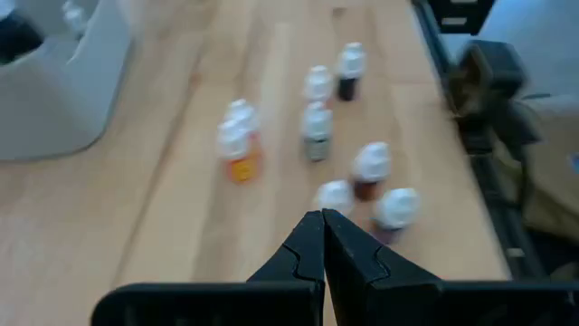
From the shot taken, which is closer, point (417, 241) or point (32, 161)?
point (417, 241)

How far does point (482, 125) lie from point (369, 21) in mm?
188

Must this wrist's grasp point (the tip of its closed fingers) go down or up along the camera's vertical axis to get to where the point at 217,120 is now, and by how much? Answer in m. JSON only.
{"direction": "up", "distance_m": 0.058}

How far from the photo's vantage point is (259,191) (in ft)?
0.696

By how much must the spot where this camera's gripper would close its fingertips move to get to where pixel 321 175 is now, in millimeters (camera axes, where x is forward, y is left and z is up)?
(109, -12, 13)

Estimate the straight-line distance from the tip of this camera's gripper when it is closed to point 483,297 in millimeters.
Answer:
75

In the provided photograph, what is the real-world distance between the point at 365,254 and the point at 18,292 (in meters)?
0.216

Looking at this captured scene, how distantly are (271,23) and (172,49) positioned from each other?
0.115 m

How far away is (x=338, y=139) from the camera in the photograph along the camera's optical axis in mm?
239

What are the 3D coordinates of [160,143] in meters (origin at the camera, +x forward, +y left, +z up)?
(0.239, 0.107, 0.019)

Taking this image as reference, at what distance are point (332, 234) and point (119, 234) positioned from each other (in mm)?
169

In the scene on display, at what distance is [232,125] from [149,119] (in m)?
0.115

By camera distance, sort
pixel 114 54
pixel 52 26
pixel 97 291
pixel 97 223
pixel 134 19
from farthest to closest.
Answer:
pixel 134 19 → pixel 52 26 → pixel 114 54 → pixel 97 223 → pixel 97 291

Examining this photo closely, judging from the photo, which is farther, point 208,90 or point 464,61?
point 208,90

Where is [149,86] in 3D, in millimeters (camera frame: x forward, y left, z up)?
(280, 136, 77)

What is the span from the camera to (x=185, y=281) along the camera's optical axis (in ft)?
0.580

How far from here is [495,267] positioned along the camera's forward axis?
17.9 cm

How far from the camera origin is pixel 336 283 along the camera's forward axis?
84 mm

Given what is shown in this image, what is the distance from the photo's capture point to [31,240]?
193 mm

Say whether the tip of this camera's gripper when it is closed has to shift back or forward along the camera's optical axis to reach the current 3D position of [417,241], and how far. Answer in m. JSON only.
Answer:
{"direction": "forward", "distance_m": 0.079}

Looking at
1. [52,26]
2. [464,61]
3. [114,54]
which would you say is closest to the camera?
[464,61]

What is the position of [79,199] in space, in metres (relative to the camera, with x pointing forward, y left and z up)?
(0.210, 0.154, -0.024)

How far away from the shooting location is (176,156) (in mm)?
231

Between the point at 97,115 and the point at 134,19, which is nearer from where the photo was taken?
the point at 97,115

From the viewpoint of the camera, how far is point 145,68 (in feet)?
0.969

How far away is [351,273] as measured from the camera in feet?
0.231

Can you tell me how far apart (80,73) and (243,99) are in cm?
12.4
